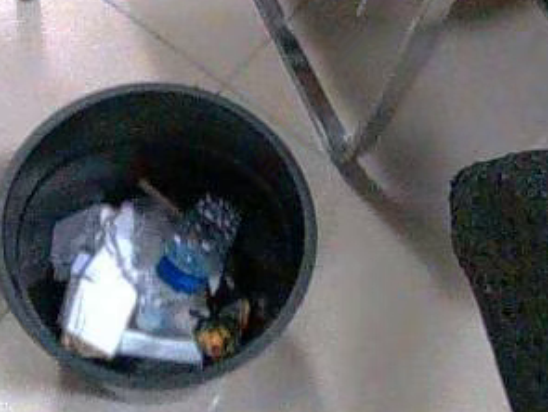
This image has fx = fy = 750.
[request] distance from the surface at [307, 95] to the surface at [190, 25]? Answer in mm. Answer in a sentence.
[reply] The distance separating the surface at [307, 95] and the surface at [190, 25] is roughly 172 mm.
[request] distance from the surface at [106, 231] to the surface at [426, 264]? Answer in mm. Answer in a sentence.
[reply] The distance separating the surface at [106, 231] and the surface at [426, 264] is roughly 346 mm.
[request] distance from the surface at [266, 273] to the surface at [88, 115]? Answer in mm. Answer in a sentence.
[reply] The distance separating the surface at [266, 273] and the surface at [88, 115] is roughly 212 mm.
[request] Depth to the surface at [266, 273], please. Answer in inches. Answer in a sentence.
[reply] From where the picture was taken, the surface at [266, 273] is about 26.8 in away.
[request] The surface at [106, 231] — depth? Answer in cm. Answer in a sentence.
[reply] From the viewpoint of this photo, the surface at [106, 231] is 70.2 cm away.
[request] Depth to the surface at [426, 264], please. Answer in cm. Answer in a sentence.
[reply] The surface at [426, 264] sits 84.1 cm from the camera.
